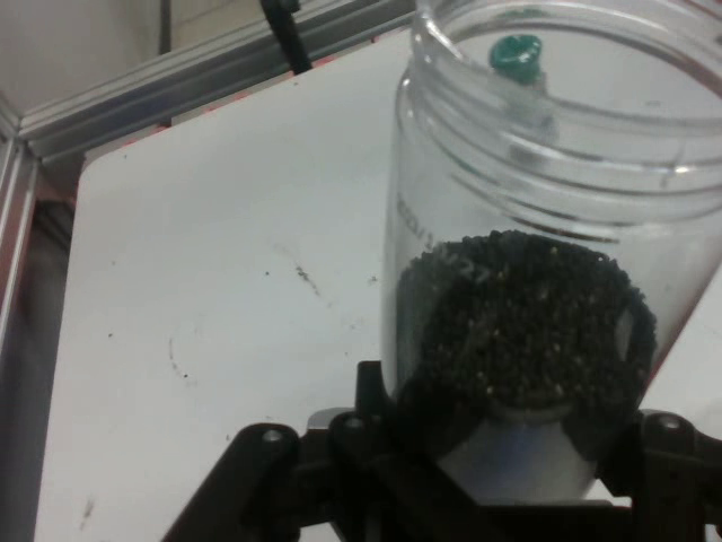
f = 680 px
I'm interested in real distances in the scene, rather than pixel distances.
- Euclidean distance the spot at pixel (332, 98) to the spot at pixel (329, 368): 12.2 in
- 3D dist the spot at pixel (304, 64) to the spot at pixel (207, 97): 6.9 in
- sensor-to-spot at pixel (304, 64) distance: 32.4 in
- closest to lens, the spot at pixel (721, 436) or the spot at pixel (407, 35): The spot at pixel (721, 436)
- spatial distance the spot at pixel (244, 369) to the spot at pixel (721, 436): 11.9 in
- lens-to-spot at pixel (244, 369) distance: 19.3 in
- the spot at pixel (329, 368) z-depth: 18.3 in
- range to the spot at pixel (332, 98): 26.3 in
